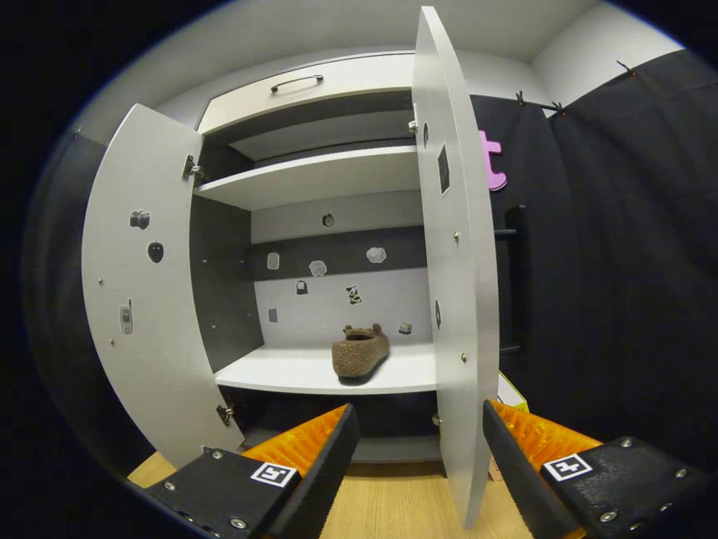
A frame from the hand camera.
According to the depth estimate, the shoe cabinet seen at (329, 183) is 57.3 cm from the camera.
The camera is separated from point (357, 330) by 55.7 cm.
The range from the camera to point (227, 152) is 57.9 cm.
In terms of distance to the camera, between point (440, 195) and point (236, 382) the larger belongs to point (236, 382).
